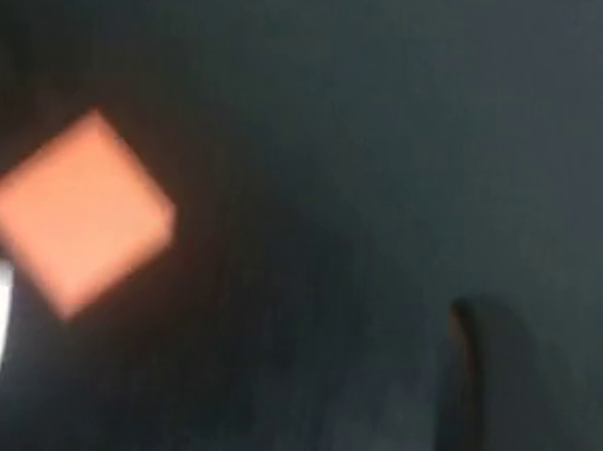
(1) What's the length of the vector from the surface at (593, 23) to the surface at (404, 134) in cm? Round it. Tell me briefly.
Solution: About 7 cm.
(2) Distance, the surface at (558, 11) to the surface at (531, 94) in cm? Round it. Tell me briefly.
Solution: About 3 cm.
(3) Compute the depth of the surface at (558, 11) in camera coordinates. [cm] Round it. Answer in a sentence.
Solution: I'd say 39 cm.
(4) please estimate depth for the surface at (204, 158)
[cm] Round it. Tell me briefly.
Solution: 35 cm.
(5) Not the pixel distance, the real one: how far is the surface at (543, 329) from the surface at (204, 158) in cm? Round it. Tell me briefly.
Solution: 12 cm
